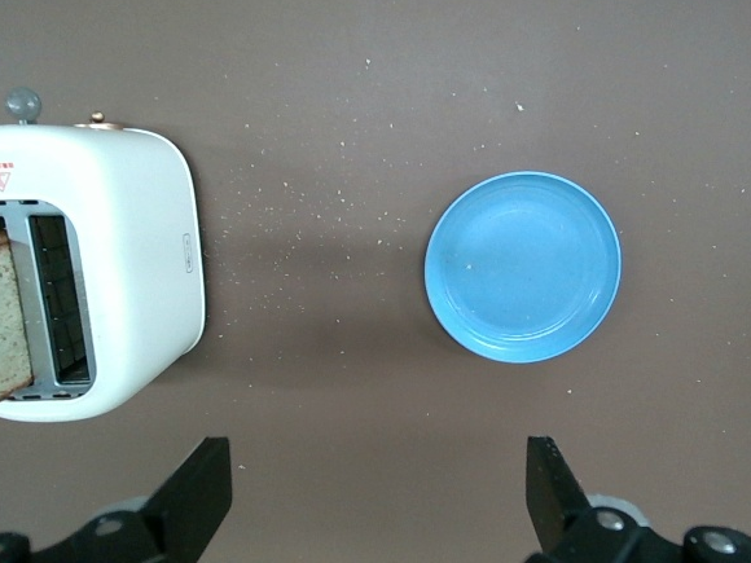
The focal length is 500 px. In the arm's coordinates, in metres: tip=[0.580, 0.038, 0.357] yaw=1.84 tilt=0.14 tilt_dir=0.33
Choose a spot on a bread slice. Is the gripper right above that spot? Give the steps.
Bread slice: pixel (12, 359)
Going straight down, the gripper lands at: (399, 239)
Error right in the image ~ -0.272 m
Error up in the image ~ -0.047 m
Image right, in the arm's axes = (cos(yaw), sin(yaw)) = (cos(1.84), sin(1.84)) = (-0.266, 0.964)
Image up, in the arm's axes = (-sin(yaw), cos(yaw)) = (-0.964, -0.266)
Move = error right * image right + error up * image up = -0.272 * (-0.266, 0.964) + (-0.047) * (-0.964, -0.266) = (0.118, -0.250) m
Goal = tip + move = (0.580, 0.038) + (0.118, -0.250) = (0.698, -0.212) m
Length of the move = sqrt(0.118**2 + (-0.250)**2) = 0.276 m
Lined up (within 0.02 m)? 0.276 >= 0.02, so no
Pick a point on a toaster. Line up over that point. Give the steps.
Toaster: pixel (95, 207)
Going straight down, the gripper lands at: (399, 239)
Error right in the image ~ -0.208 m
Error up in the image ~ 0.057 m
Image right, in the arm's axes = (cos(yaw), sin(yaw)) = (cos(1.84), sin(1.84)) = (-0.266, 0.964)
Image up, in the arm's axes = (-sin(yaw), cos(yaw)) = (-0.964, -0.266)
Move = error right * image right + error up * image up = -0.208 * (-0.266, 0.964) + 0.057 * (-0.964, -0.266) = (0.000, -0.216) m
Goal = tip + move = (0.580, 0.038) + (0.000, -0.216) = (0.580, -0.178) m
Length of the move = sqrt(0.000**2 + (-0.216)**2) = 0.216 m
Lined up before moving (within 0.02 m)? 0.216 >= 0.02, so no
